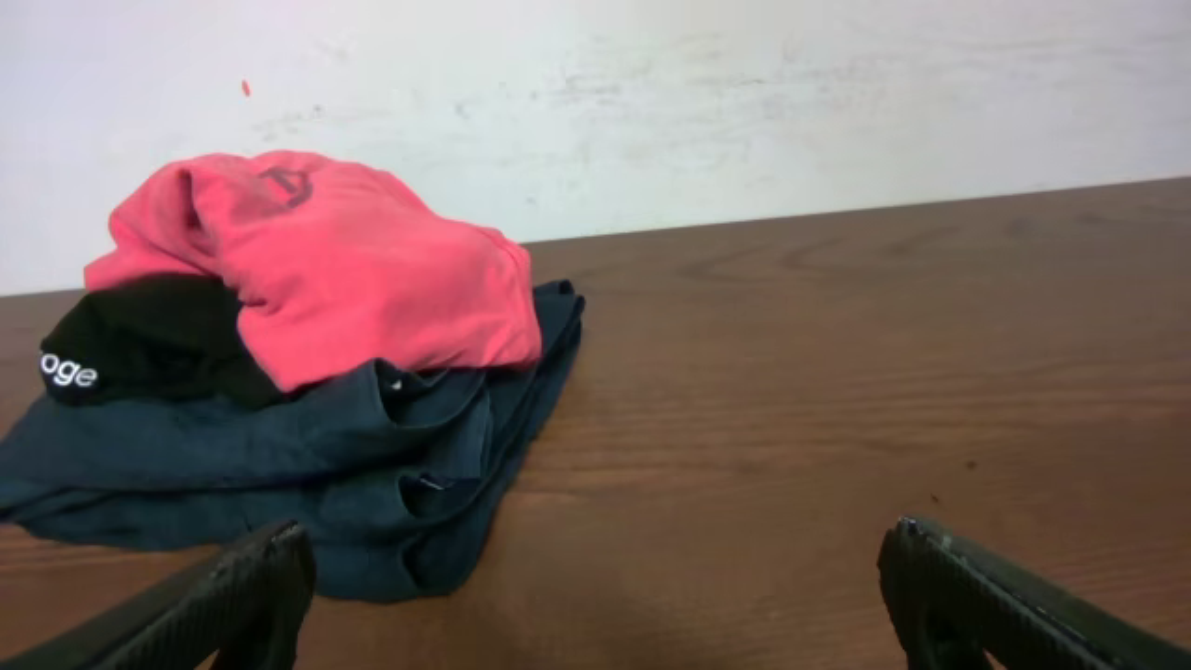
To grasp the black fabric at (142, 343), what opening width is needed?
Approx. 93 millimetres.
